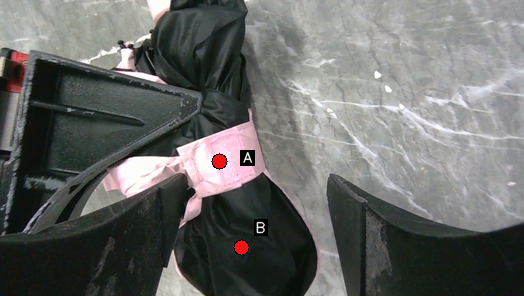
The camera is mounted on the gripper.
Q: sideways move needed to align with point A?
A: Just about 19 mm to the left.
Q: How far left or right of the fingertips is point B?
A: 7 mm to the left.
